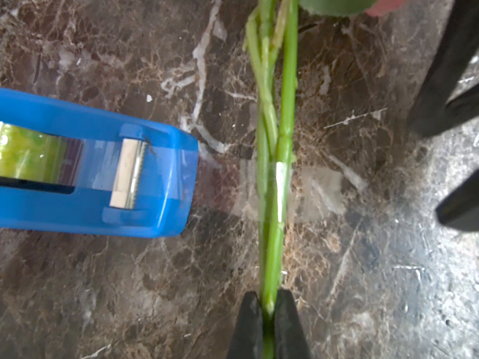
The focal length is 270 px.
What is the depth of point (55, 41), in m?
0.166
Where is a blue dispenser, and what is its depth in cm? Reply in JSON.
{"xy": [13, 211], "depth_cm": 10.6}
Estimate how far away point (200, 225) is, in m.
0.139
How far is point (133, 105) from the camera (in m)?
0.154
